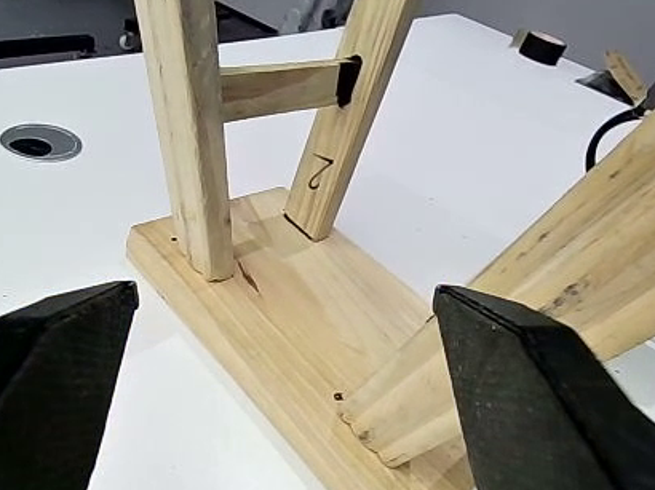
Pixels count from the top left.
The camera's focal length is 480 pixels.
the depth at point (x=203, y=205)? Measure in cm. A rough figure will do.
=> 24
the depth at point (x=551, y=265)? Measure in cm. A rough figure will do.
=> 13
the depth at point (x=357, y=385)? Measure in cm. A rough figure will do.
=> 25
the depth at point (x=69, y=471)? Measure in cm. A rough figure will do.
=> 7
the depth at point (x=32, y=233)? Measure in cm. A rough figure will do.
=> 30
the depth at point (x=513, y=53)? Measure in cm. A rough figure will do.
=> 117
